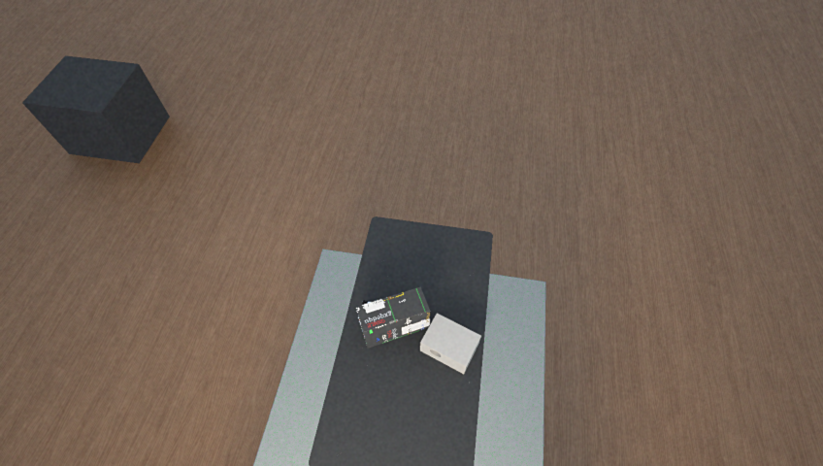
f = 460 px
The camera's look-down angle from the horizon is 57°.
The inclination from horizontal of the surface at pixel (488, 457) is 0°.
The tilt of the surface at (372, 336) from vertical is 0°.
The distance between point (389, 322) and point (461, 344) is 6.2 inches.
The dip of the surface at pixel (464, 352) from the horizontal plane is 0°.
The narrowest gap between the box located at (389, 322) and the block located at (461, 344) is 0.3 inches.
